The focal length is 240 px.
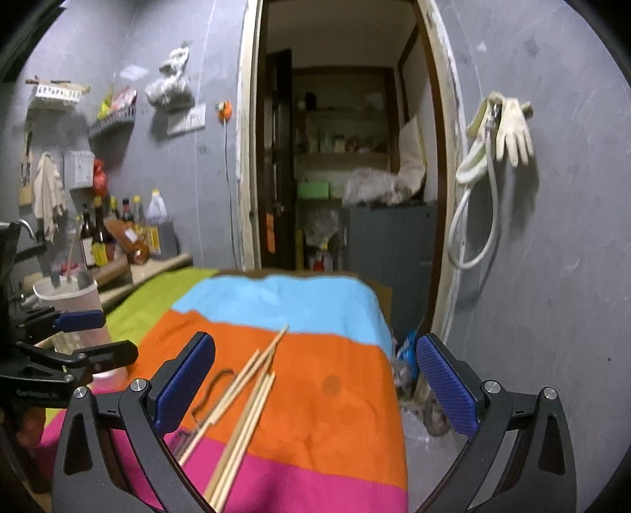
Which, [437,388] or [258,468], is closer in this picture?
[437,388]

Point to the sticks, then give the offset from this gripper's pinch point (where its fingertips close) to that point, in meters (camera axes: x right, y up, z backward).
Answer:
(253, 411), offset (-0.059, -0.107, -0.070)

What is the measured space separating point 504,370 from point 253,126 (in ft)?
3.718

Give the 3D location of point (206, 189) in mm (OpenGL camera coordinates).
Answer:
(-370, 255, -756)

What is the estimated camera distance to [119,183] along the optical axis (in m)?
0.770

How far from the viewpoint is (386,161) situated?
72.84 inches

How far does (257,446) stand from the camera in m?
0.161

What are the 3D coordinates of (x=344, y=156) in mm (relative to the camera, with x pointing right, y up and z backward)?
(261, 901, -1889)

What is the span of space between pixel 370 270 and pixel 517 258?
2.359 ft

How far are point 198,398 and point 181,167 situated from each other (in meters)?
0.803

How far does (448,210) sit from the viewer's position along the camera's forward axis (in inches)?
28.93

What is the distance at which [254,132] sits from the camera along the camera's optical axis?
0.731 meters

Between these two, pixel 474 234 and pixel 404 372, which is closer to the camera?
pixel 474 234

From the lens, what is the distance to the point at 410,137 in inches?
53.53

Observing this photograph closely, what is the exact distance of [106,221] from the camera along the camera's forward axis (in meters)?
0.597

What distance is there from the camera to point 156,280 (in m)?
0.503

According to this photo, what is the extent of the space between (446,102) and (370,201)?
651 mm
